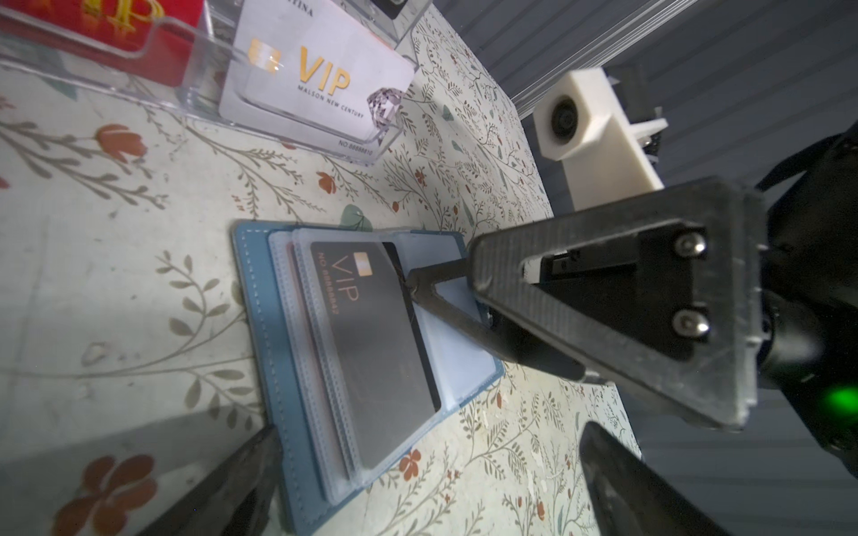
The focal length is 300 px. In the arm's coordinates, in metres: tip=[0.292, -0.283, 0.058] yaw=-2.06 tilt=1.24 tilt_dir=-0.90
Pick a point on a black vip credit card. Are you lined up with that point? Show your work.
Black vip credit card: at (391, 389)
Spot straight below the gripper: (358, 449)
Offset right in the image ~ 0.013 m
Offset up in the image ~ 0.022 m
Image right, in the arm's axes = (cos(yaw), sin(yaw)) = (cos(-2.06), sin(-2.06)) = (-0.470, -0.883)
Image up, in the arm's axes = (-sin(yaw), cos(yaw)) = (0.883, -0.470)
Move = offset right * image right + offset up * image up = 0.013 * (-0.470, -0.883) + 0.022 * (0.883, -0.470) = (0.013, -0.022) m
New position = tip + move = (0.292, -0.283) + (0.013, -0.022) = (0.305, -0.305) m
Distance to move = sqrt(0.013**2 + (-0.022)**2) = 0.026 m
Lined up (within 0.02 m)? 0.026 >= 0.02, so no
